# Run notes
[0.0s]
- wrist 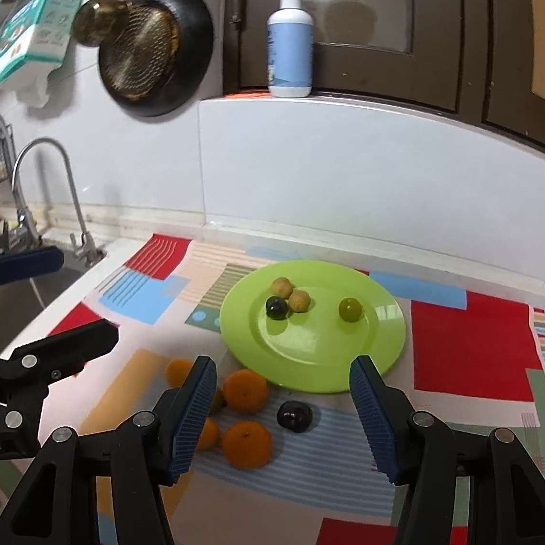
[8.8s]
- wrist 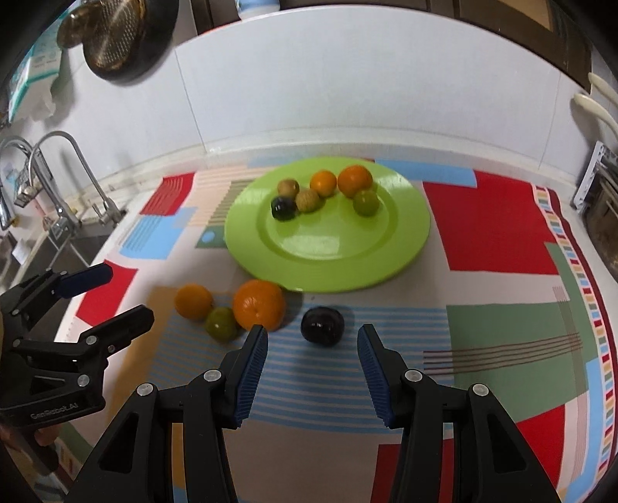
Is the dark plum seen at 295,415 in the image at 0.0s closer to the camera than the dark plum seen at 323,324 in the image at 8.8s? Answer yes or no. no
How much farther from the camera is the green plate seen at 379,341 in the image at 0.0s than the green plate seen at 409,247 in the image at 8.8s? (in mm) 117 mm
